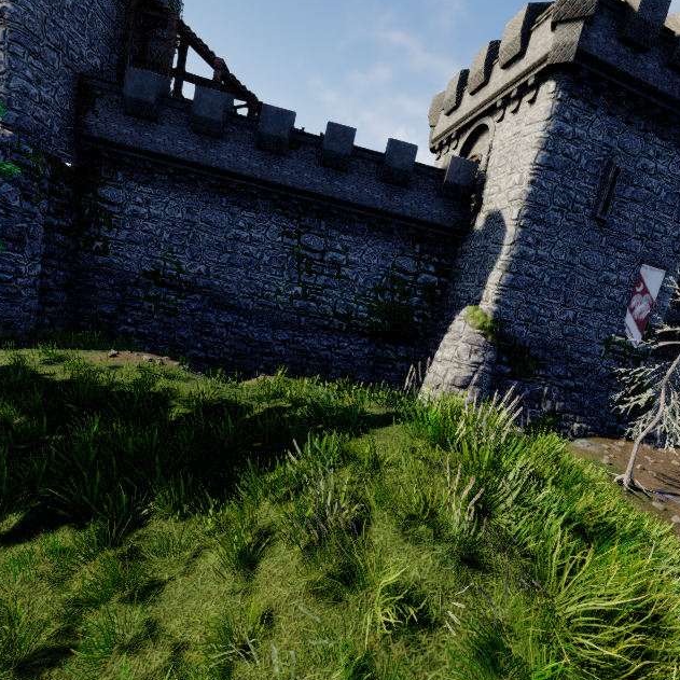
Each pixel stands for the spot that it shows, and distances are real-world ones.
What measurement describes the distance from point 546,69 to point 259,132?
1211 cm

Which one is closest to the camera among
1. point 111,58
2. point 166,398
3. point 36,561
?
point 36,561

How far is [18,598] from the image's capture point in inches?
178

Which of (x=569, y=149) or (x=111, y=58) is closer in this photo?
(x=569, y=149)

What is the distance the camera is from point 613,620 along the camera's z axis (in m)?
3.59

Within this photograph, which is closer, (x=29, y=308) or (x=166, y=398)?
(x=166, y=398)

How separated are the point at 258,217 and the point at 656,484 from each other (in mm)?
20130

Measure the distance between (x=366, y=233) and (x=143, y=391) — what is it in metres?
12.4

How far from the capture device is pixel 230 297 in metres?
17.8

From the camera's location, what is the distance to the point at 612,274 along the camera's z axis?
15793 mm

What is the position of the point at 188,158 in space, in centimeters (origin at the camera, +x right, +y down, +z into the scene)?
(-713, -849, 1615)

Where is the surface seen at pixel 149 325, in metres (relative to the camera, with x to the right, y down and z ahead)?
(-9.48, -0.70, 17.13)

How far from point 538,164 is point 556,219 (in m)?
2.40

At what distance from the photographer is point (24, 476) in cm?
652

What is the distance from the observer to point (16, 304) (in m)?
13.1

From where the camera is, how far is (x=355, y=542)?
456 cm

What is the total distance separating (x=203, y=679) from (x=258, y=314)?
1553 centimetres

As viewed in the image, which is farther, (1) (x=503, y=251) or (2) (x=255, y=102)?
(2) (x=255, y=102)

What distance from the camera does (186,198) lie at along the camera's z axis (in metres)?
16.9

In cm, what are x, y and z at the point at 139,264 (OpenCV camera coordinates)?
(-1007, -380, 1731)

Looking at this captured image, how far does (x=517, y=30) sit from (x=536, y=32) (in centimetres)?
80

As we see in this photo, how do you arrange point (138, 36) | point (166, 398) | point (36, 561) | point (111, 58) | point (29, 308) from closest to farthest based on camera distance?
point (36, 561), point (166, 398), point (29, 308), point (111, 58), point (138, 36)

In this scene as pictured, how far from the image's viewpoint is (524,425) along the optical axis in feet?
49.4
